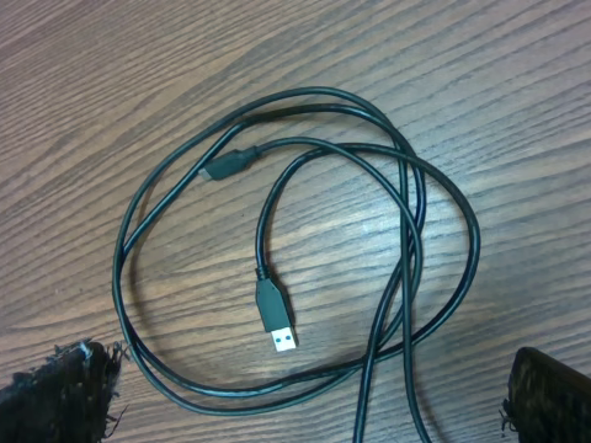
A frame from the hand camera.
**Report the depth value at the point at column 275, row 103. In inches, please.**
About 9.5 inches.

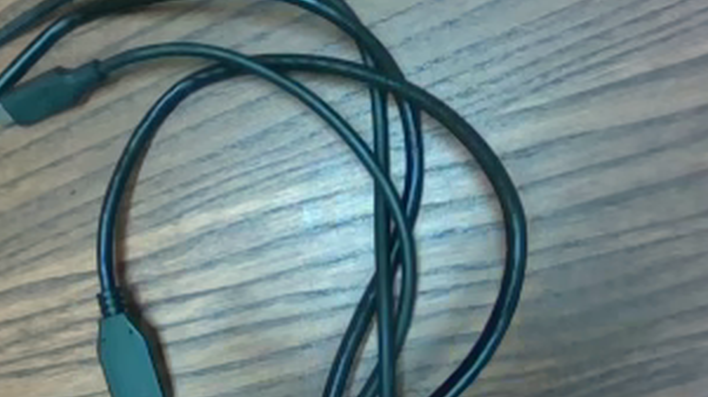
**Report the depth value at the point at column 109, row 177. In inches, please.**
About 8.9 inches.

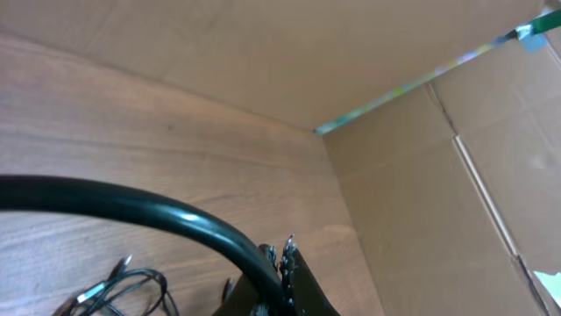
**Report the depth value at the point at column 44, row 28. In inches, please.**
About 16.8 inches.

